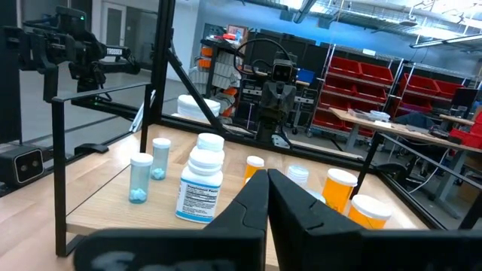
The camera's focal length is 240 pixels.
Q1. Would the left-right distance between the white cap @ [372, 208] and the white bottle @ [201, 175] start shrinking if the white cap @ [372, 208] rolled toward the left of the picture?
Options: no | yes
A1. yes

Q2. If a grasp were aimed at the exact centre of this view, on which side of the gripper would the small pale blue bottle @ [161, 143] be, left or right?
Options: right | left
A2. left

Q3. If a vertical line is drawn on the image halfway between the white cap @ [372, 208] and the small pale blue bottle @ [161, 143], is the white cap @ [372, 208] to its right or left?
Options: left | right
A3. right

